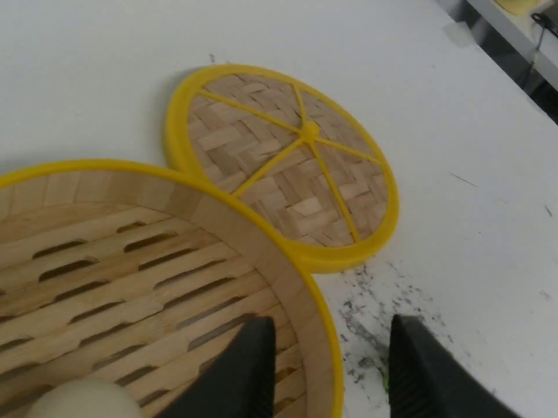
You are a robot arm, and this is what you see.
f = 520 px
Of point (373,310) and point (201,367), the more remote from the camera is point (373,310).
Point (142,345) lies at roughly 26.5 centimeters from the camera.
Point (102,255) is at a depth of 28.1 centimeters.
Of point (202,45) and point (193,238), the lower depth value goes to point (193,238).
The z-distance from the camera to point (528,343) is 46.5 centimeters.
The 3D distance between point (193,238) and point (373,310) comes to 16.2 centimeters.
